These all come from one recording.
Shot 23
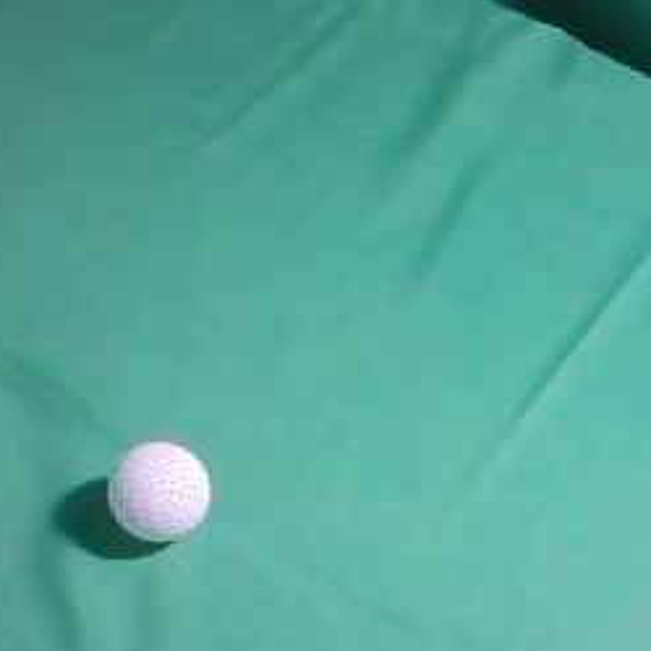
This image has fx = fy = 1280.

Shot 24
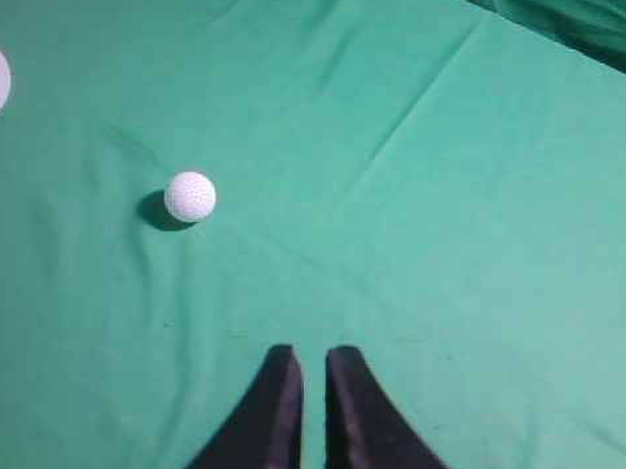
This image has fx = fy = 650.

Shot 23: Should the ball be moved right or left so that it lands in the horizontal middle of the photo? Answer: right
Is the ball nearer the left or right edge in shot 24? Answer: left
